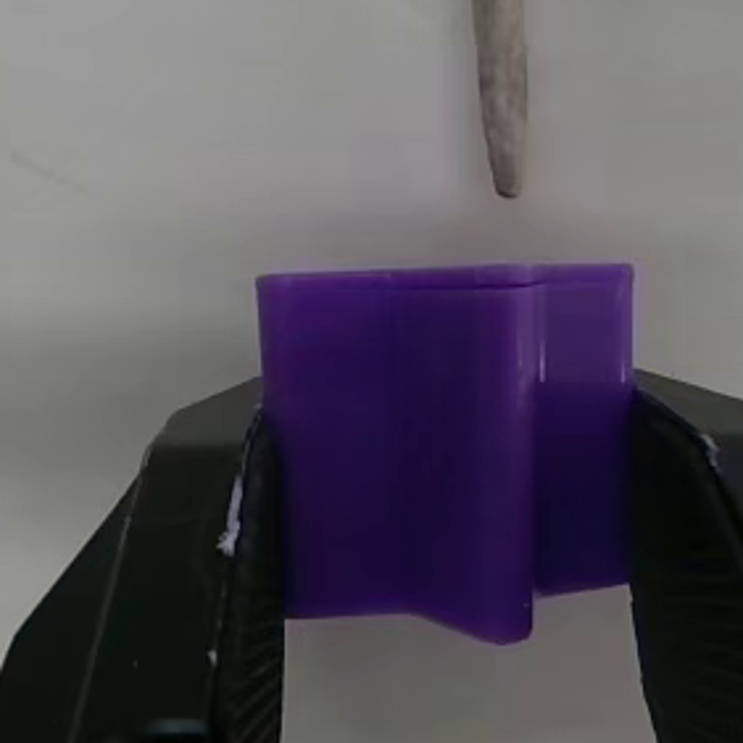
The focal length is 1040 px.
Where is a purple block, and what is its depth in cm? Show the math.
Location: (414, 449)
Endpoints: (443, 270), (451, 628)
Size in the image = sqrt((451 - 443)^2 + (628 - 270)^2) = 358 px
Actual size ≈ 3.0 cm
Depth = focal length * actual size / size in the image = 1040 * 3.0 / 358 = 8.7 cm
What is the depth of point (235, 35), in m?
0.11
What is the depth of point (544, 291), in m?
0.09
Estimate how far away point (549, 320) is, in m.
0.09
